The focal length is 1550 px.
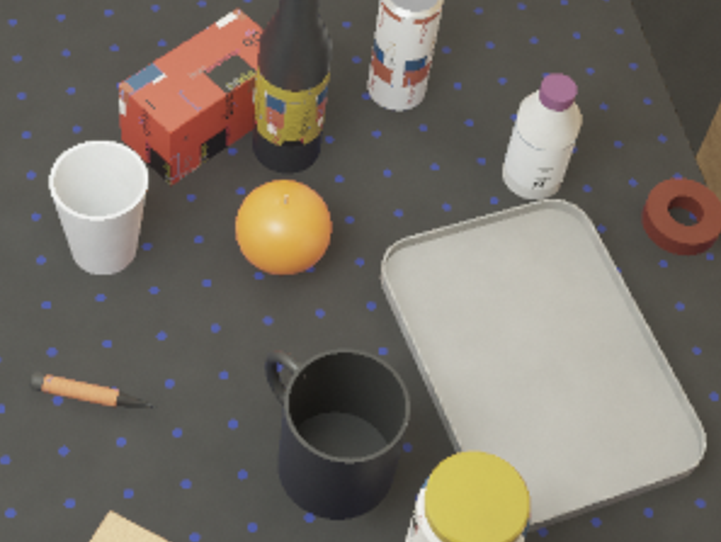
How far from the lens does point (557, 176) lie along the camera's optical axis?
4.409 ft

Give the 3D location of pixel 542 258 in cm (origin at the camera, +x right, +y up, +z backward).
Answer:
(15.6, 1.0, -133.0)

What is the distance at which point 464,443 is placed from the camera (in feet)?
4.038

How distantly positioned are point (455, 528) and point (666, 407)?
291mm

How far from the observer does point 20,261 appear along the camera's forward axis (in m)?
1.286

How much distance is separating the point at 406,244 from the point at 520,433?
0.193 meters

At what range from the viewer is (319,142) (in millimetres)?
1348

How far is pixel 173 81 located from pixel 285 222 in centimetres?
16.5

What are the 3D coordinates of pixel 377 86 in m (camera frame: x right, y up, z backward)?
(0.015, 0.165, -1.384)

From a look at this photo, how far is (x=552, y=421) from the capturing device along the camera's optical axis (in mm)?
1248

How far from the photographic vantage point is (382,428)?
4.001ft

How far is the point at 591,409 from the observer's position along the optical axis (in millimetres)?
1257

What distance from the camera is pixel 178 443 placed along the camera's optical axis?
1.213 m
